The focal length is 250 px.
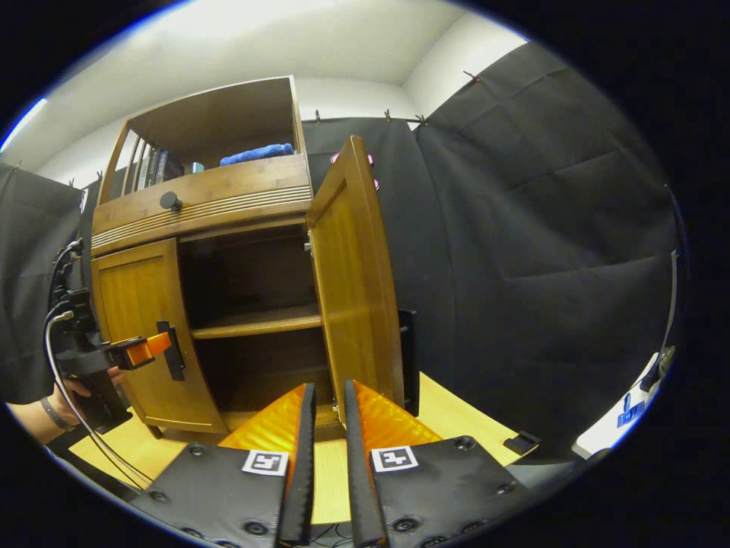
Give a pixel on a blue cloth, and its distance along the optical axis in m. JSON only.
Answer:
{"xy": [255, 154], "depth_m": 0.454}

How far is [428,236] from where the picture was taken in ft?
3.609

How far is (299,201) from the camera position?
1.465ft

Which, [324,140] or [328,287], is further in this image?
[324,140]

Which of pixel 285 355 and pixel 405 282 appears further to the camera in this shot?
pixel 405 282

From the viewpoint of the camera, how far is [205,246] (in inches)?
20.58

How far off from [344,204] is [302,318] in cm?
34.0

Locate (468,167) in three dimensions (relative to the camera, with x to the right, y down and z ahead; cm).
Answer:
(49.5, -54.1, 94.3)

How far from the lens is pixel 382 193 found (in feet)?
3.511

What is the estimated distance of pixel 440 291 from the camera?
1.102 m

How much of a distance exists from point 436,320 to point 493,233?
20.42 inches

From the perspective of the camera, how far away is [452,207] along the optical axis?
1.071 m

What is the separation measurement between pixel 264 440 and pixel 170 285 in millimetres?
468

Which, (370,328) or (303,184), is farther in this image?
(303,184)

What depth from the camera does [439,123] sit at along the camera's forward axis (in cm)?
101.4

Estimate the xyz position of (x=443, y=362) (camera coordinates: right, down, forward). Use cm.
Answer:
(41.0, 49.0, 109.9)

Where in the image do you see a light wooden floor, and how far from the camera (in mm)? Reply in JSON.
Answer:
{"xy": [449, 415], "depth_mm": 561}

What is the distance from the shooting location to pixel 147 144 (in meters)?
0.514

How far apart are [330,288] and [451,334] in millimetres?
938
